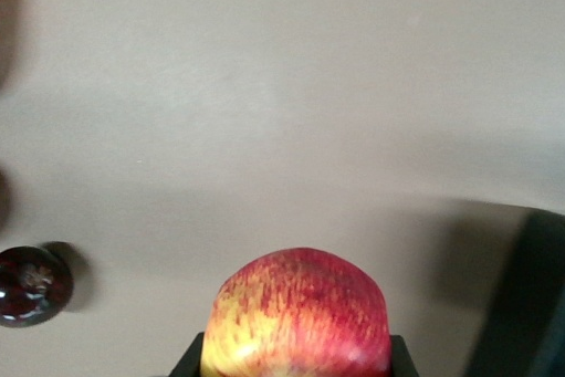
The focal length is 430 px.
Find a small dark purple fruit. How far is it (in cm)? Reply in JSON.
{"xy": [22, 286], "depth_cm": 30.5}
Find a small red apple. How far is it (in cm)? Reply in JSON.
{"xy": [296, 363], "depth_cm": 12.3}
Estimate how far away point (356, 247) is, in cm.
33.6
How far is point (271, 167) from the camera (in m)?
0.327
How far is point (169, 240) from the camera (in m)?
0.343
